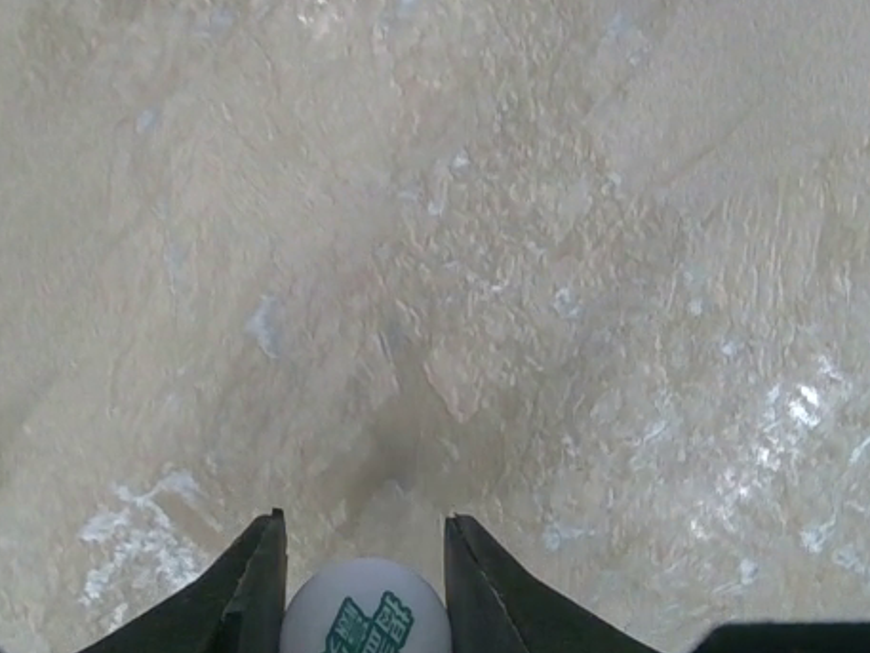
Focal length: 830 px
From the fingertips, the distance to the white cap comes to 3.0cm.
